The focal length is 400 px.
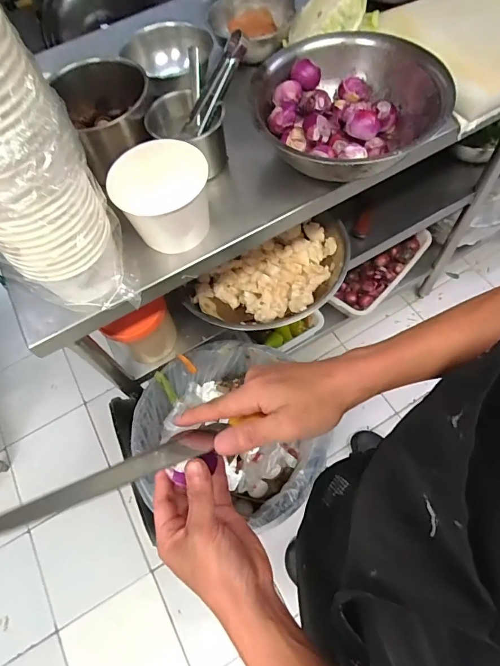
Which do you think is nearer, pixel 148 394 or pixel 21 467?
pixel 148 394

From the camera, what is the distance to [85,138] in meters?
0.601

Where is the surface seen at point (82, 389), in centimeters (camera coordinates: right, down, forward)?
(-58.9, 19.9, 141.0)

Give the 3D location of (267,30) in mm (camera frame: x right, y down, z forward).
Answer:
(32, -561, 744)

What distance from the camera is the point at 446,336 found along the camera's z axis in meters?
0.335

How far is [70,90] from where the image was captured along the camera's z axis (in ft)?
2.177

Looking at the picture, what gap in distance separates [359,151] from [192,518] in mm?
531

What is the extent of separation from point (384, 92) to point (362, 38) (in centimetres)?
8.8

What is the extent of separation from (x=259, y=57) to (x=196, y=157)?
1.176 ft

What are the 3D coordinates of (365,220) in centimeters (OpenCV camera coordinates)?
(28.7, -27.8, 99.4)

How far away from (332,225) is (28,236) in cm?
63.7

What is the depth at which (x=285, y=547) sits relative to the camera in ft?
3.772

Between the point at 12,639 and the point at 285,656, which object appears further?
the point at 12,639

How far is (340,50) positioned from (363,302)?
70.1cm

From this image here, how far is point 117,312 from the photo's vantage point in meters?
0.581

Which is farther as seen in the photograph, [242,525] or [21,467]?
[21,467]

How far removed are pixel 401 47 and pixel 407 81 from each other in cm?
5.1

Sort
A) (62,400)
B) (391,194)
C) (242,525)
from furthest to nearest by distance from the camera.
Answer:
(62,400), (391,194), (242,525)

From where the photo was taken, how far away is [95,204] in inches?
19.31

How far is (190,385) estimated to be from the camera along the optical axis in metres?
0.907

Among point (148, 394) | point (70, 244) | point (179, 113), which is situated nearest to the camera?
point (70, 244)

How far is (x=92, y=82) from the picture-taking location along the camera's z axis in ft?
2.181

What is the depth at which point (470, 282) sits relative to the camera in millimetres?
1508
